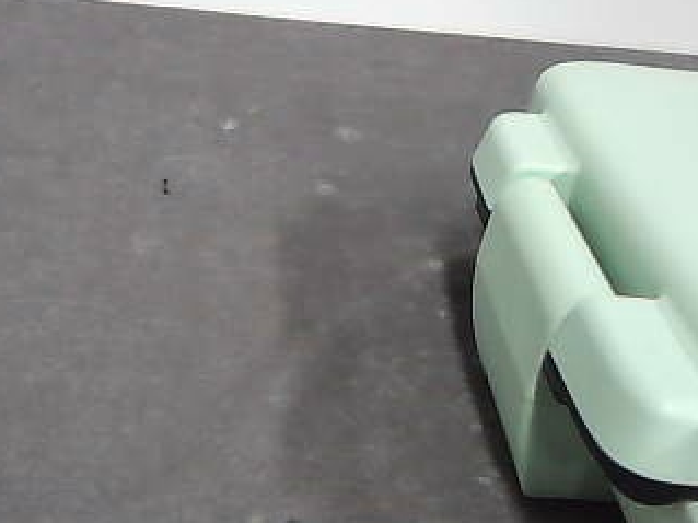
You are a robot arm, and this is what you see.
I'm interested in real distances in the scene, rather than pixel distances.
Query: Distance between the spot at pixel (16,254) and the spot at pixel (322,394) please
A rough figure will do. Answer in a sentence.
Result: The Euclidean distance from the spot at pixel (16,254) to the spot at pixel (322,394) measures 14 centimeters.
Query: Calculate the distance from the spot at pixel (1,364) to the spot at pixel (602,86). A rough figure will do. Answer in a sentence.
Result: The actual distance between the spot at pixel (1,364) and the spot at pixel (602,86) is close to 24 centimeters.
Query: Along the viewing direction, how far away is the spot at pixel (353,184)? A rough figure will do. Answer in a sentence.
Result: Along the camera's viewing axis, the spot at pixel (353,184) is 48 centimeters out.
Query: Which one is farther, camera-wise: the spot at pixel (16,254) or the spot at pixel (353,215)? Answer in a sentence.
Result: Of the spot at pixel (16,254) and the spot at pixel (353,215), the one farther from the camera is the spot at pixel (353,215).
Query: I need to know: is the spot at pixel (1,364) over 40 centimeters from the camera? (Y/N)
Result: N
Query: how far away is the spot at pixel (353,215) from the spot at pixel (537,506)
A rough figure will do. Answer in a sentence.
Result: Between the spot at pixel (537,506) and the spot at pixel (353,215), the distance is 19 centimeters.
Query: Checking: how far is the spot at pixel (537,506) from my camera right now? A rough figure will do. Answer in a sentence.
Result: The spot at pixel (537,506) lies at roughly 30 centimeters from the camera.
